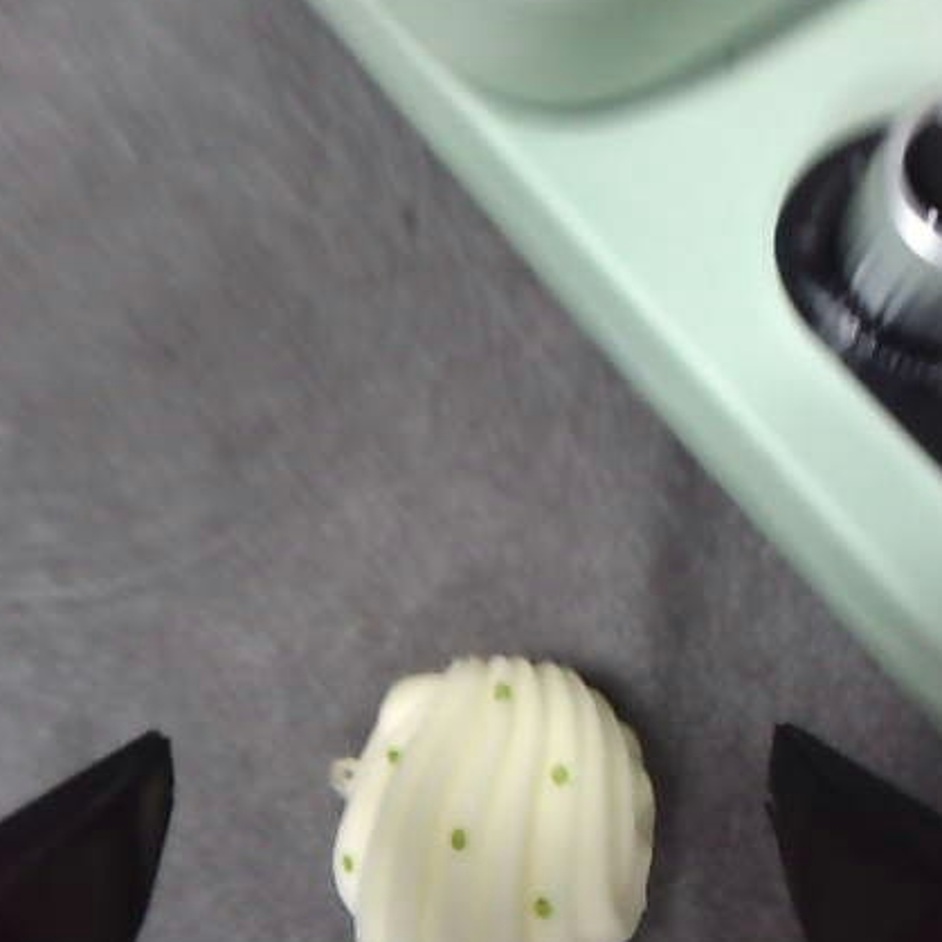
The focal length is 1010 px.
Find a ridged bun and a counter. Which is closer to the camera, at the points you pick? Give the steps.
Ridged bun: at (497, 830), depth ≈ 16.1 cm
Counter: at (70, 387), depth ≈ 22.1 cm
Depths: 16.1 < 22.1
Closer to the camera: ridged bun
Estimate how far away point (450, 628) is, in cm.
20.0
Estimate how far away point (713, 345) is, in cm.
15.4
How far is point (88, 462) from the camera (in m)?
0.215
